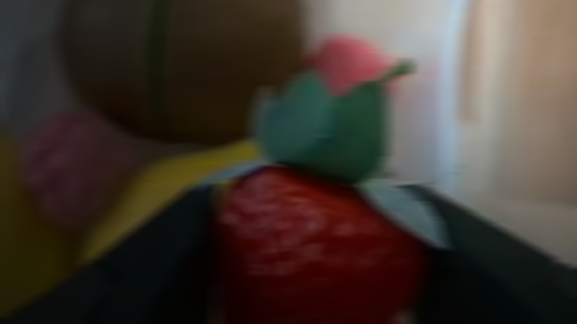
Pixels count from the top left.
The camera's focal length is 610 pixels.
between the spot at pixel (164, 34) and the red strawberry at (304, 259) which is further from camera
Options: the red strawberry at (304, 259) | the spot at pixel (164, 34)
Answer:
the spot at pixel (164, 34)
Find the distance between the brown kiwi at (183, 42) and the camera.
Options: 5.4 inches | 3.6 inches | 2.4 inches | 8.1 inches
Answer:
5.4 inches
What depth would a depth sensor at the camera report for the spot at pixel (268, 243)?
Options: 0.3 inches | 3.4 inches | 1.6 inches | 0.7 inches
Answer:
3.4 inches
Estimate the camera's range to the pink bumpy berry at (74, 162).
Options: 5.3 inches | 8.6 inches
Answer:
5.3 inches
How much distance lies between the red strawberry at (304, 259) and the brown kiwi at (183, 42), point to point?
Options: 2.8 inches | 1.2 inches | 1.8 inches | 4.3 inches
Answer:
2.8 inches
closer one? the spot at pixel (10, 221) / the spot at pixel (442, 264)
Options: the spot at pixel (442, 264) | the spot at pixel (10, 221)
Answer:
the spot at pixel (442, 264)
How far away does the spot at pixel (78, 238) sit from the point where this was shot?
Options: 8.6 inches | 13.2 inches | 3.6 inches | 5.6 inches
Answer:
5.6 inches
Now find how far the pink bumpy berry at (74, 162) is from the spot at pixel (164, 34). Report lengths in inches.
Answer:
1.4 inches
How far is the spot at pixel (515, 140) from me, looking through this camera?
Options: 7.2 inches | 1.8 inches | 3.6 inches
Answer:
7.2 inches
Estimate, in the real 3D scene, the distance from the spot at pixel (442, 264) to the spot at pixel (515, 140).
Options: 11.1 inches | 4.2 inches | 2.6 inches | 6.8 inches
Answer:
4.2 inches
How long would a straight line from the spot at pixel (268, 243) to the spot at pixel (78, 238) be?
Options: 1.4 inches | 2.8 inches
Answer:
2.8 inches
